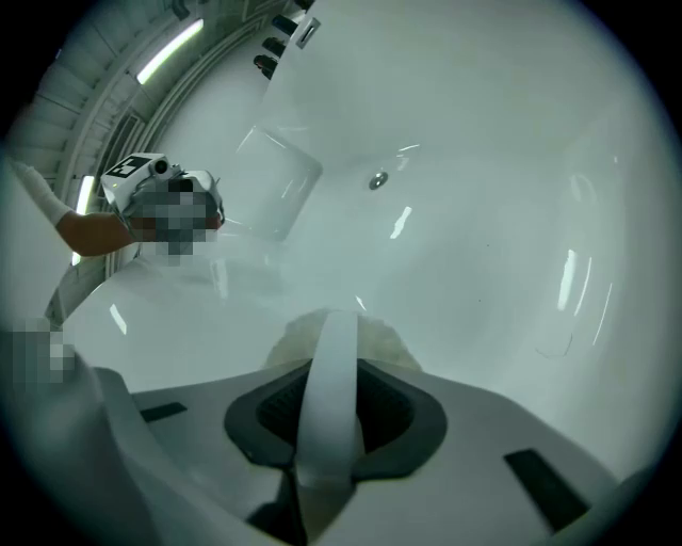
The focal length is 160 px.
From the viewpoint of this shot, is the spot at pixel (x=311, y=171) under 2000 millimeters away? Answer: Yes
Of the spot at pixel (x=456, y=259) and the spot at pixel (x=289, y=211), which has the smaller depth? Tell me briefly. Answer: Should be the spot at pixel (x=456, y=259).
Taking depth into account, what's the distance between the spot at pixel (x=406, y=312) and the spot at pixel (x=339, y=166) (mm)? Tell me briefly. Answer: Estimated: 670 millimeters.
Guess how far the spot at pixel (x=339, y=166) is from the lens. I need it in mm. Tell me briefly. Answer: Maybe 627 millimeters.
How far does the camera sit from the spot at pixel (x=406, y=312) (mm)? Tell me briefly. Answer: Looks like 270 millimeters.
